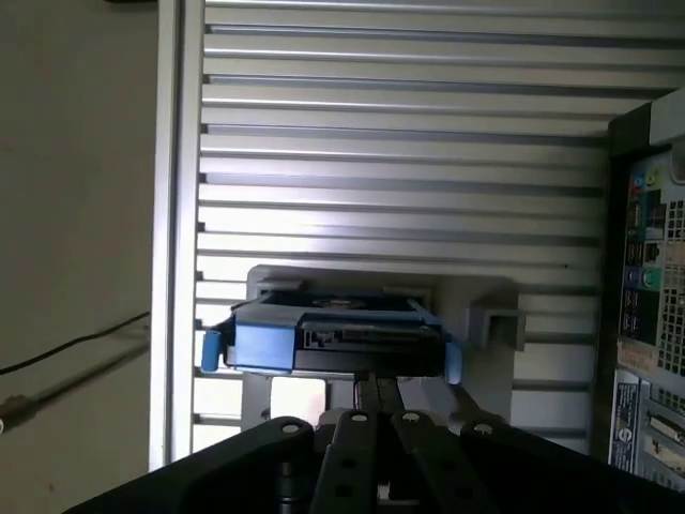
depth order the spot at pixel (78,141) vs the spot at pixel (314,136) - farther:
the spot at pixel (78,141)
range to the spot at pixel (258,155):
34.2 centimeters
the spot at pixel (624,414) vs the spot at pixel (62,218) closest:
the spot at pixel (624,414)
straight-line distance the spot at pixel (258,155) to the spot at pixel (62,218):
105.9 centimeters
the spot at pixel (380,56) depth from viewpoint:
33.5 centimeters
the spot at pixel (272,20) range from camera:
33.8 centimeters
